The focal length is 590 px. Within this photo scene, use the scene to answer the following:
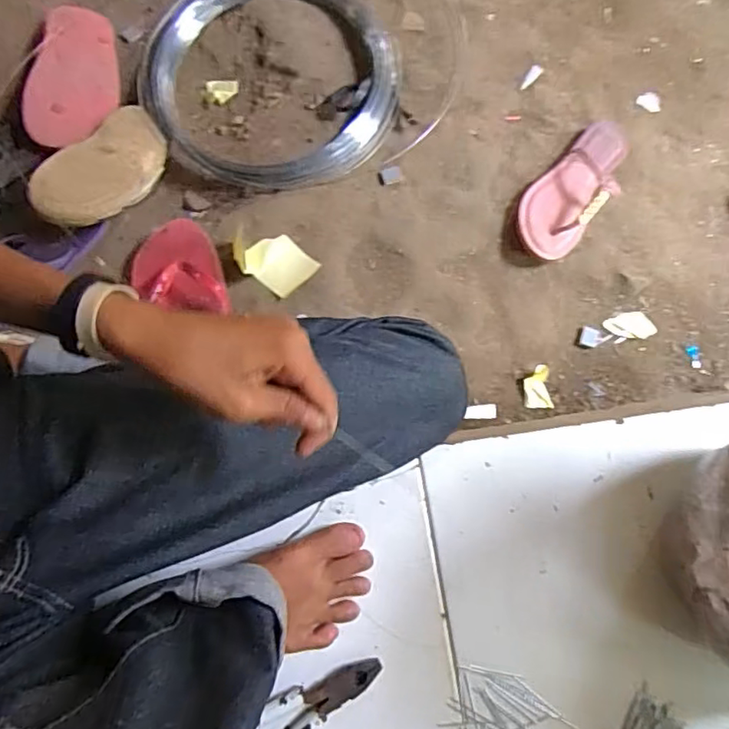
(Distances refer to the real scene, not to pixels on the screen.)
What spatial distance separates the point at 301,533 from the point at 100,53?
76.5 centimetres

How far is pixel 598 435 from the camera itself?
616mm

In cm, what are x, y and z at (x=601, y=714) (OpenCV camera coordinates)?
(21.5, 31.8, 54.0)

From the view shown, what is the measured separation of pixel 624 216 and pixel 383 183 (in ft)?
1.05

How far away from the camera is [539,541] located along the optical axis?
0.58 metres

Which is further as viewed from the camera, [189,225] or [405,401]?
[189,225]

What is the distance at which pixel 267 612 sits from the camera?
0.41 metres

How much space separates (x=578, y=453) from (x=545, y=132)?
462 mm

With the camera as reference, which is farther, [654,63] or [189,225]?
[654,63]

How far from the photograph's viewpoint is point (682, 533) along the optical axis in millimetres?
527

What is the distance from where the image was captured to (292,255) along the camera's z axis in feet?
2.44

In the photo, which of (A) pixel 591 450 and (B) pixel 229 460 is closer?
(B) pixel 229 460

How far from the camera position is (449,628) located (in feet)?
1.81

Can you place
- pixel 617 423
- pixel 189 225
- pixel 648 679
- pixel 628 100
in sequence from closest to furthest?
pixel 648 679
pixel 617 423
pixel 189 225
pixel 628 100

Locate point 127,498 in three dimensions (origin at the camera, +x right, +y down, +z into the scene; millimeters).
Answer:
(-174, 98, 436)

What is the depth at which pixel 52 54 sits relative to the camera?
33.17 inches

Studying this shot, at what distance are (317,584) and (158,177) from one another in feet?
1.93

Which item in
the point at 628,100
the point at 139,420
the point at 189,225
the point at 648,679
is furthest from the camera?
the point at 628,100

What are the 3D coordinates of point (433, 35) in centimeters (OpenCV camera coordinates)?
(10.1, -47.7, 86.0)

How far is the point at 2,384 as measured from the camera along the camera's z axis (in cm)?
44.9

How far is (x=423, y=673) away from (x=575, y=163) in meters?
0.63

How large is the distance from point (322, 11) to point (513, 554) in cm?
76.5

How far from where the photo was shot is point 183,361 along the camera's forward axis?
342 mm
